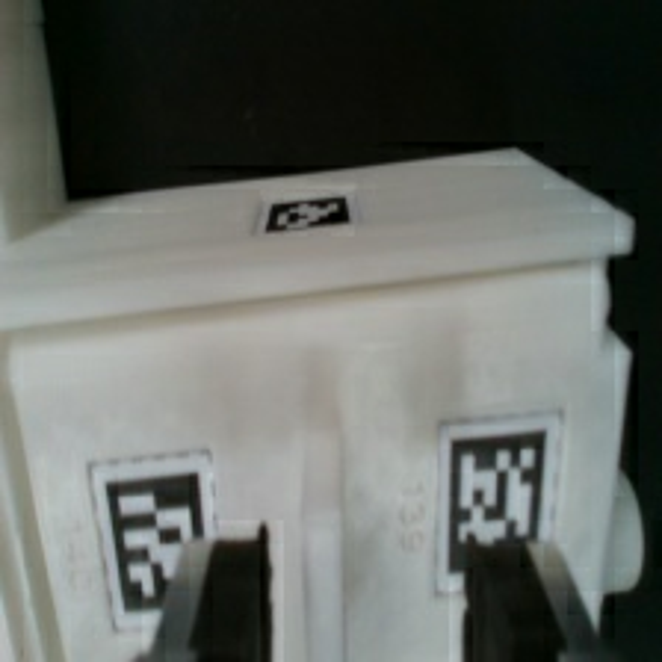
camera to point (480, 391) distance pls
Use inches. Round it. 4 inches
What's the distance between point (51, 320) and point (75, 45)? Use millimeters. 64 millimeters
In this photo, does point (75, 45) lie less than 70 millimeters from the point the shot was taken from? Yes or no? no
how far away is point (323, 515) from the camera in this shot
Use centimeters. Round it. 8 centimeters
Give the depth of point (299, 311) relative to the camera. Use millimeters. 88 millimeters
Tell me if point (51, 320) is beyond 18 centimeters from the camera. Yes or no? no
